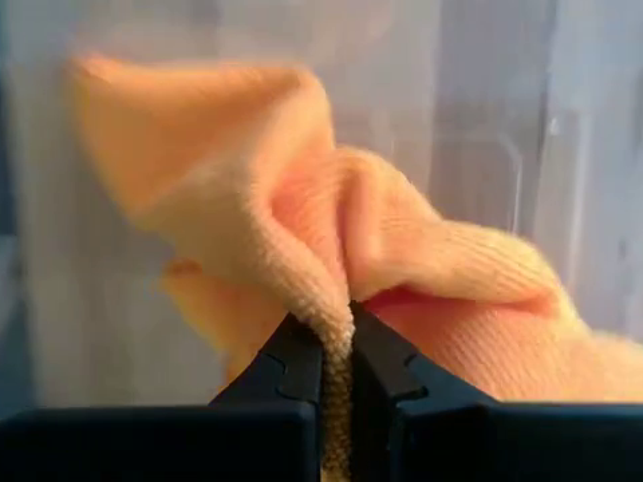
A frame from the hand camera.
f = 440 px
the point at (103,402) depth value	20.4 cm
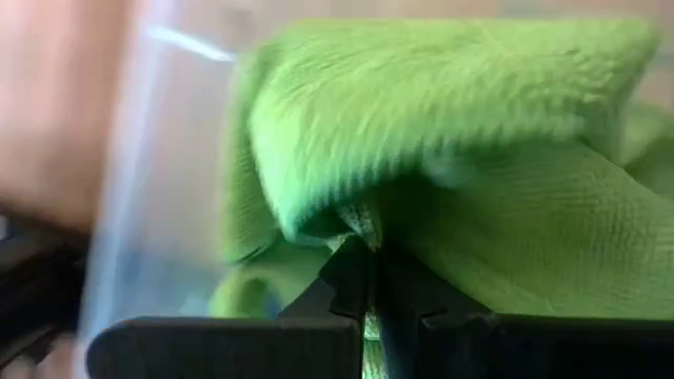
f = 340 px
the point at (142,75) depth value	23.1 cm
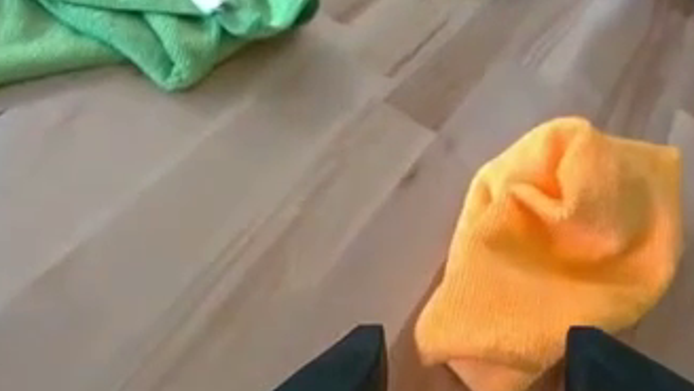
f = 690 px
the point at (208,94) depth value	38.2 cm
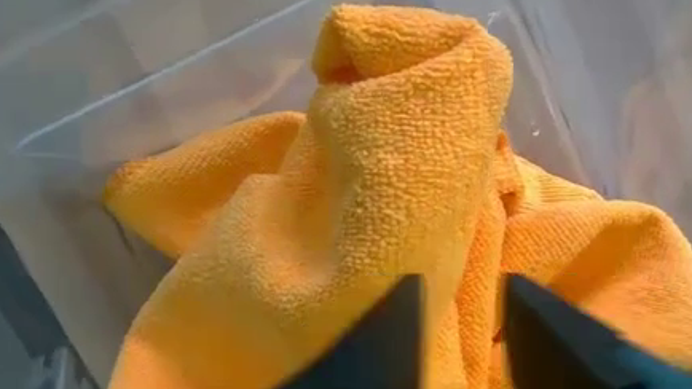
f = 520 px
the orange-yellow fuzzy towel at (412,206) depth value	12.8 cm
